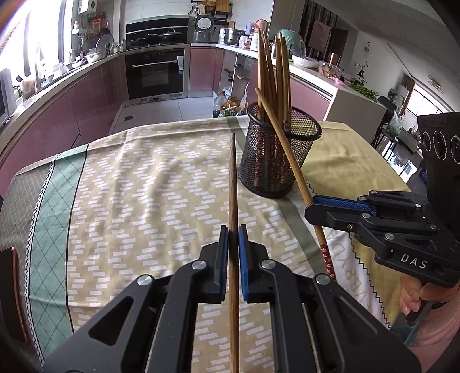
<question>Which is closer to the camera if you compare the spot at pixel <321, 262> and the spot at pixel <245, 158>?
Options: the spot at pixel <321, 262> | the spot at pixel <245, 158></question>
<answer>the spot at pixel <321, 262></answer>
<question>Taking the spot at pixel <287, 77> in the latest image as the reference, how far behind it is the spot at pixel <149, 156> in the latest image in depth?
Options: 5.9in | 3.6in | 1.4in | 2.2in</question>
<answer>2.2in</answer>
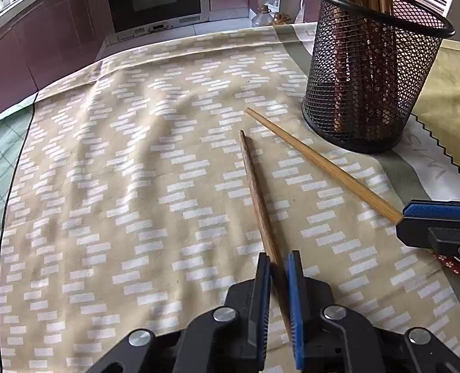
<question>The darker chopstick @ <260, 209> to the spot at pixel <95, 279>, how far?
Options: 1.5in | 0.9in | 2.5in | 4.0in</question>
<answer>4.0in</answer>
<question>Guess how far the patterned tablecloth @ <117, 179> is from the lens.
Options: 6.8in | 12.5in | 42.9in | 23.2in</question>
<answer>6.8in</answer>
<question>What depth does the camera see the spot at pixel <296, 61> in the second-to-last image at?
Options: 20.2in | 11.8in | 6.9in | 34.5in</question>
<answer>34.5in</answer>
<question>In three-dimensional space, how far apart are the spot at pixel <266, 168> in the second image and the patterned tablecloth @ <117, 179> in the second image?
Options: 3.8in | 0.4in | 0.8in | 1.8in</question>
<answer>3.8in</answer>
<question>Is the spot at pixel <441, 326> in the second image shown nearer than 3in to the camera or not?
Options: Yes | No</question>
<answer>No</answer>
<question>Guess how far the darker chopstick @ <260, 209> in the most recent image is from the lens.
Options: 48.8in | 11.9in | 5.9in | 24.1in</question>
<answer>5.9in</answer>
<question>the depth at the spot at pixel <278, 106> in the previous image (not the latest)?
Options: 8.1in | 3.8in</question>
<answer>8.1in</answer>
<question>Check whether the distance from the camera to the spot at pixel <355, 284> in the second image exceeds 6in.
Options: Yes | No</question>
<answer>No</answer>
